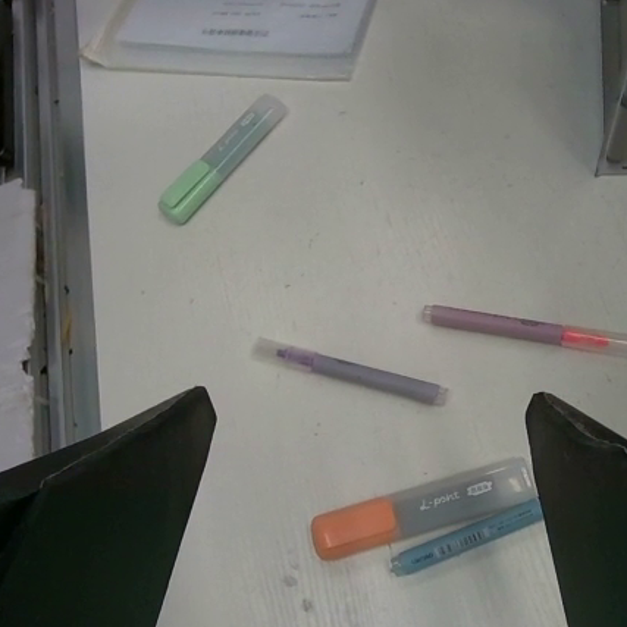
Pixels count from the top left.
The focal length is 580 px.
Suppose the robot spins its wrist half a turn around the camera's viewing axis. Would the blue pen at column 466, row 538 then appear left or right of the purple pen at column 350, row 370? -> left
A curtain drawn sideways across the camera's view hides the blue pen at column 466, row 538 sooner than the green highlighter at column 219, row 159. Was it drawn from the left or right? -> right
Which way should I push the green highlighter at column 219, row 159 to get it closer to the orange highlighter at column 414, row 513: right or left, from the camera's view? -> right
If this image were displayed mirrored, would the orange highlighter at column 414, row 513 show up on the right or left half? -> left
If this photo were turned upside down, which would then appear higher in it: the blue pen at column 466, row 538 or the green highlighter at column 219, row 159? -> the blue pen
